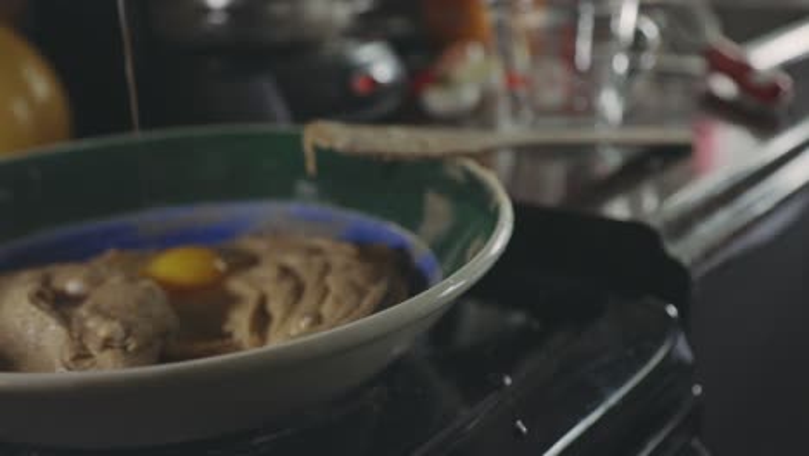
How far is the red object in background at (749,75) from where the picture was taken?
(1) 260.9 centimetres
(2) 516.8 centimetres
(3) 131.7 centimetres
(3)
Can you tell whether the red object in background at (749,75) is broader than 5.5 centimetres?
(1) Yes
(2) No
(2)
